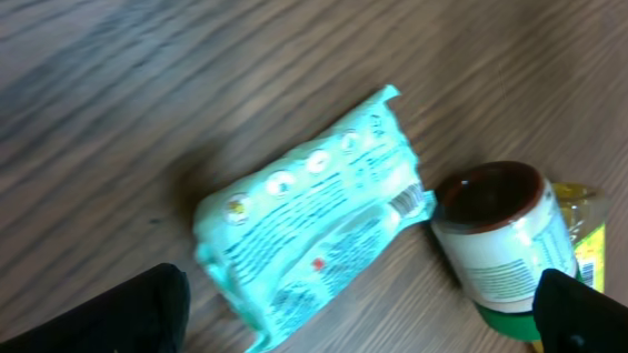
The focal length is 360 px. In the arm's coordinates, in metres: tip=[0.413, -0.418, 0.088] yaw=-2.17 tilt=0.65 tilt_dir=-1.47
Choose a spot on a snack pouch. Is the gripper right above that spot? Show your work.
Snack pouch: at (300, 224)
Spot straight below the gripper: (275, 229)
Gap right in the picture ≈ 0.012 m
Gap up in the picture ≈ 0.000 m
Picture right, in the arm's axes = (cos(yaw), sin(yaw)) = (cos(-2.17), sin(-2.17)) = (-0.564, -0.826)
Picture up, in the arm's axes = (-sin(yaw), cos(yaw)) = (0.826, -0.564)
Move = gap right × picture right + gap up × picture up = 0.012 × (-0.564, -0.826) + 0.000 × (0.826, -0.564) = (-0.007, -0.010) m
Goal = tip + move = (0.413, -0.418) + (-0.007, -0.010) = (0.406, -0.428) m
Distance to move = √((-0.007)² + (-0.010)²) = 0.012 m
Lined up (within 0.02 m)? 0.012 < 0.02, so yes
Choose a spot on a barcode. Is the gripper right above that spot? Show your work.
Barcode: at (408, 202)
Spot straight below the gripper: (275, 229)
Gap right in the picture ≈ 0.074 m
Gap up in the picture ≈ 0.006 m
Picture right, in the arm's axes = (cos(yaw), sin(yaw)) = (cos(-2.17), sin(-2.17)) = (-0.564, -0.826)
Picture up, in the arm's axes = (-sin(yaw), cos(yaw)) = (0.826, -0.564)
Move = gap right × picture right + gap up × picture up = 0.074 × (-0.564, -0.826) + 0.006 × (0.826, -0.564) = (-0.037, -0.065) m
Goal = tip + move = (0.413, -0.418) + (-0.037, -0.065) = (0.376, -0.483) m
Distance to move = √((-0.037)² + (-0.065)²) = 0.075 m
Lined up (within 0.02 m)? 0.075 ≥ 0.02, so no
